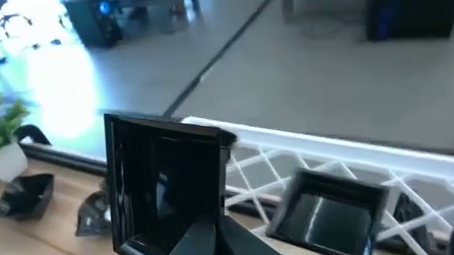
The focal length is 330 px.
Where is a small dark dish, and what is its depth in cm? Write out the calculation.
Pixel: (330, 208)
Endpoints: (283, 198), (378, 228)
Span in pixels = √((378 - 283)² + (228 - 198)²) = 100 px
Actual span ≈ 6.2 cm
Distance from the camera = focal length · actual span / span in pixels = 330 · 6.2 / 100 = 20.5 cm
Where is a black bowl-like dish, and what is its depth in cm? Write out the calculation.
Pixel: (25, 197)
Endpoints: (0, 197), (51, 197)
Span in pixels = 51 - 0 = 51 px
Actual span ≈ 8.6 cm
Distance from the camera = focal length · actual span / span in pixels = 330 · 8.6 / 51 = 55.6 cm
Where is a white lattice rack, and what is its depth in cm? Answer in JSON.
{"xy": [448, 183], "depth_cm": 22.6}
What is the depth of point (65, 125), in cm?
250.0
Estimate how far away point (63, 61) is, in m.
3.527
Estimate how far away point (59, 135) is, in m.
2.405
